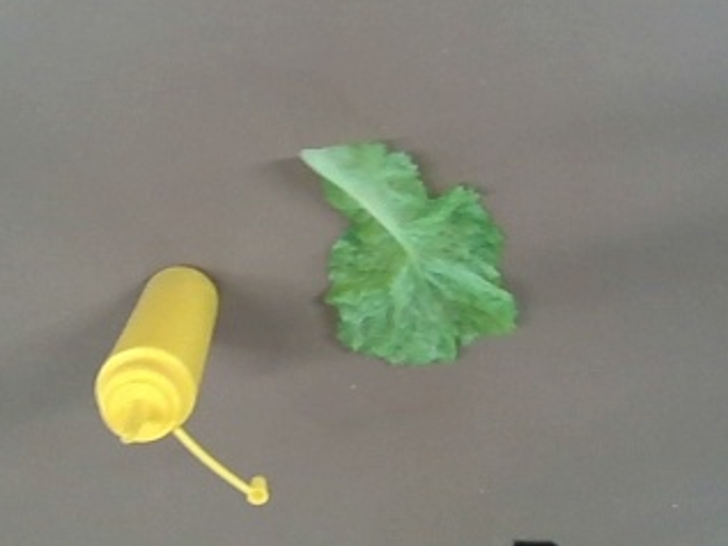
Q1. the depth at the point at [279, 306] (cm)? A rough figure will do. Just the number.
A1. 56

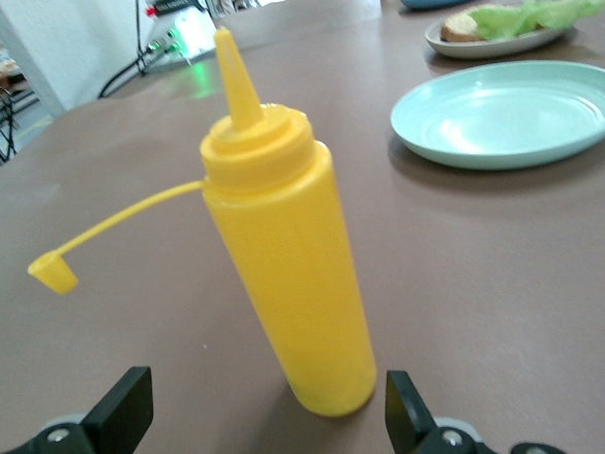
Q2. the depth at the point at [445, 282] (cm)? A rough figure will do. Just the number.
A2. 25

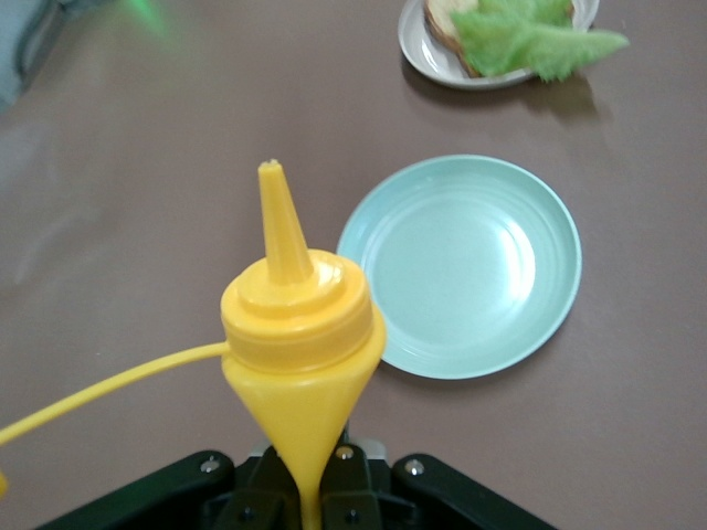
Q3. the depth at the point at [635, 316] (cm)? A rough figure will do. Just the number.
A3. 31

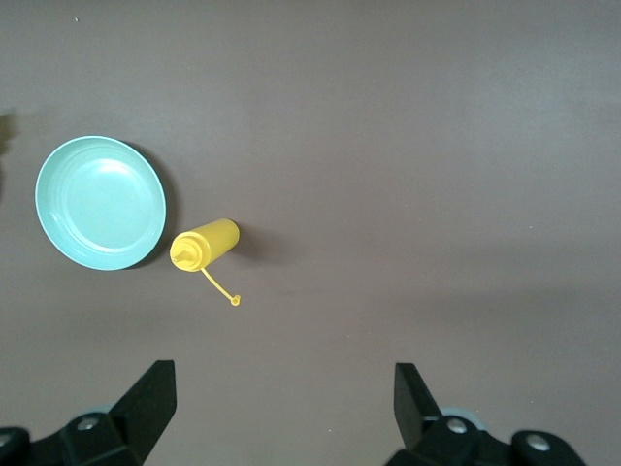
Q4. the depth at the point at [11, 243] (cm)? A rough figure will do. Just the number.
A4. 60

